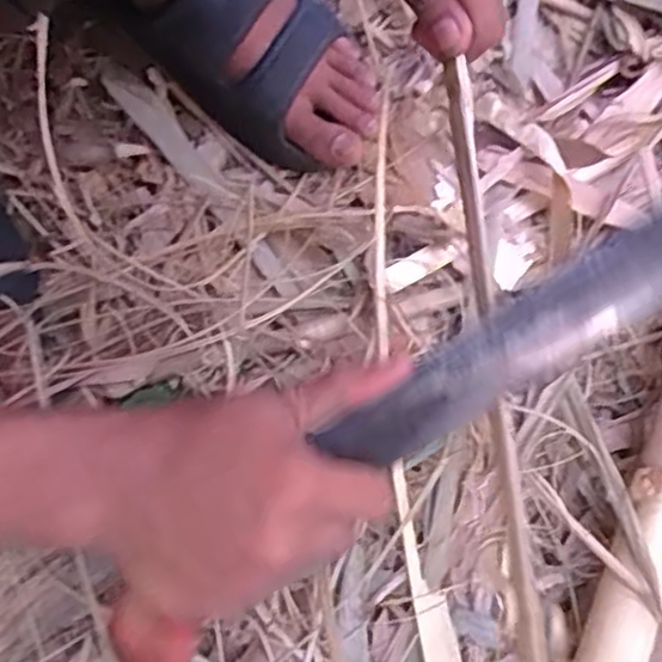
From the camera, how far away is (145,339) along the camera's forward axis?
519 mm

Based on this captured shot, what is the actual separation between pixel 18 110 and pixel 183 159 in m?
0.129

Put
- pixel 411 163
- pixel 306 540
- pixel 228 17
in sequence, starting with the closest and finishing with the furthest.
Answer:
pixel 306 540 < pixel 228 17 < pixel 411 163

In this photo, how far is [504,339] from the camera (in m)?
0.314

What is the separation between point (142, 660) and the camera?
359mm

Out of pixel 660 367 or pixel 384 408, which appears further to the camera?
pixel 660 367

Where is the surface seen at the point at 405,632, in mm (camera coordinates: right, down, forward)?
(52, 208, 537)

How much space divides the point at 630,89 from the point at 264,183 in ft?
0.969

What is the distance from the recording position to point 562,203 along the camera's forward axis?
56.6 cm

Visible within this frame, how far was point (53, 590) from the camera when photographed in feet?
1.478

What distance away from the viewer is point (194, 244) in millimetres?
554

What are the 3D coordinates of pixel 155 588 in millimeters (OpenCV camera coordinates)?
(-71, 105, 319)

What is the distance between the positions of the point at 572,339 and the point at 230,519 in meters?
0.153

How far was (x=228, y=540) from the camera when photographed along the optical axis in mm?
301

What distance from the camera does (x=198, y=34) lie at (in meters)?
0.525

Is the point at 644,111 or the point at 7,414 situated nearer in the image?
the point at 7,414

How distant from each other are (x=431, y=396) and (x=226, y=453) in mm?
87

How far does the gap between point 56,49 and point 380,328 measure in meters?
0.302

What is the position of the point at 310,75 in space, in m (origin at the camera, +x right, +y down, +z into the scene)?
(-0.015, -0.185, 0.560)

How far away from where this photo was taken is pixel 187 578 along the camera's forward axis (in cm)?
31.2

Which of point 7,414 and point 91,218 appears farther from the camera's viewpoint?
point 91,218

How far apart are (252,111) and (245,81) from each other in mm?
22

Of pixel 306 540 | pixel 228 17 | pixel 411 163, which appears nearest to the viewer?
pixel 306 540
